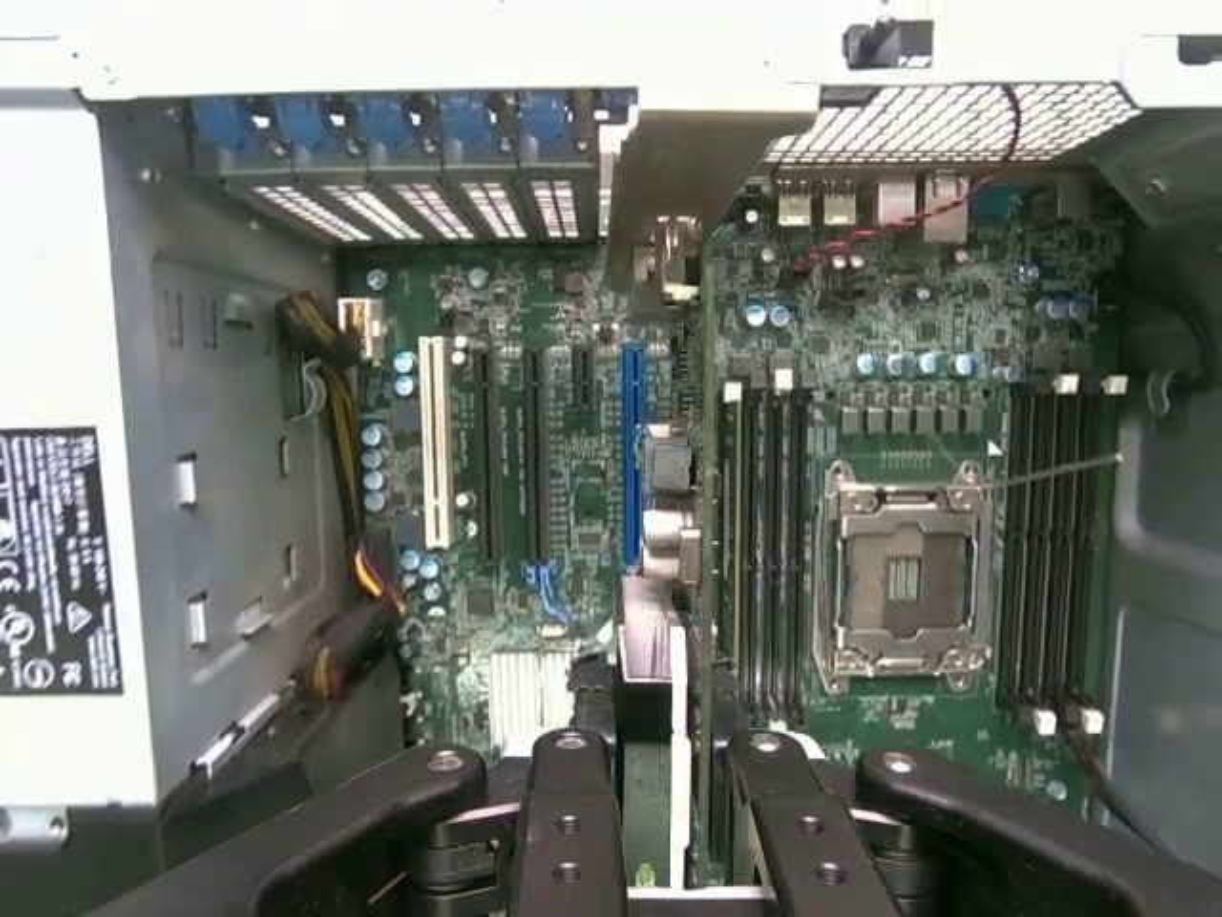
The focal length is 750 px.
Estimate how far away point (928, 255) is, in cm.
30.9
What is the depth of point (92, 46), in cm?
16.0
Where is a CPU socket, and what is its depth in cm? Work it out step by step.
Location: (905, 549)
Endpoints: (902, 674), (904, 483)
Size in pixels = √((904 − 902)² + (674 − 483)²) = 191 px
True size ≈ 8.3 cm
Distance = focal length × true size / size in pixels = 750 × 8.3 / 191 = 32.6 cm
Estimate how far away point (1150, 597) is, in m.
0.30
